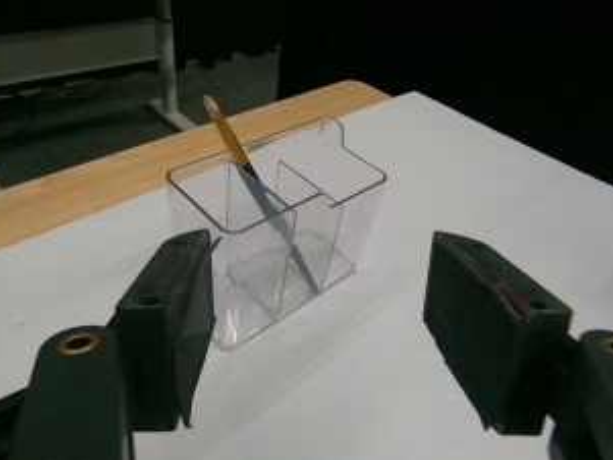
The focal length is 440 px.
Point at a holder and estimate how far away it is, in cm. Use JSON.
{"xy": [288, 220], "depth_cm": 22.9}
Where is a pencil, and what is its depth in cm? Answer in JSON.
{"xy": [227, 135], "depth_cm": 25.0}
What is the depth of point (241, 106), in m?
1.986
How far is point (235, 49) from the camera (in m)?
2.312
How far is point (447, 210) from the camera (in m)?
0.410
